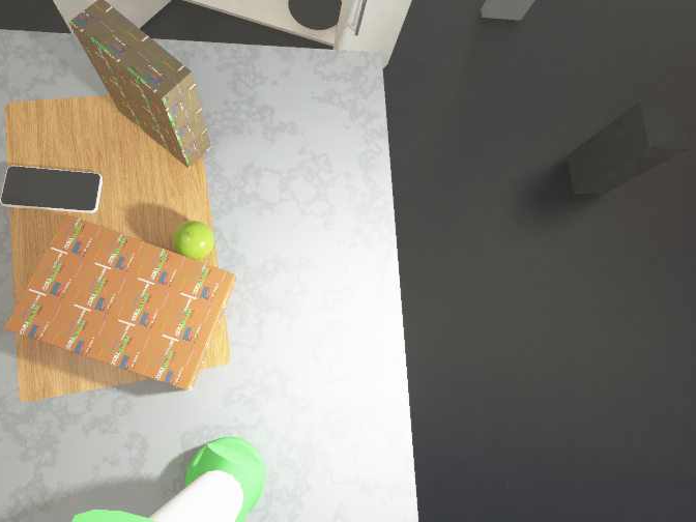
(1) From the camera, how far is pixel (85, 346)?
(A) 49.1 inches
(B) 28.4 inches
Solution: B
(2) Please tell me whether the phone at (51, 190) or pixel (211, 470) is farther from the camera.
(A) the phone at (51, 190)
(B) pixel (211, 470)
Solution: A
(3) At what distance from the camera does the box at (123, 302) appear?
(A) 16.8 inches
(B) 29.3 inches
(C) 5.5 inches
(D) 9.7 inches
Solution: B
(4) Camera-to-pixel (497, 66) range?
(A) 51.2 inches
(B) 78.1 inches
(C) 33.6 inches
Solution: B
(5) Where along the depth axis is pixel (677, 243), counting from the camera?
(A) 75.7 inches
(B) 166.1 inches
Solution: A
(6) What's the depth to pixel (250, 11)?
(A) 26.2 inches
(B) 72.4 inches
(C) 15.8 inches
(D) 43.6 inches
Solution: B
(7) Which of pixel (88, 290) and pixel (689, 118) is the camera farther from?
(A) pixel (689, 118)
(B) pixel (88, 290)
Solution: A
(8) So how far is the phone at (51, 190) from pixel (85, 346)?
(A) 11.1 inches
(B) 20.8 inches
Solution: A
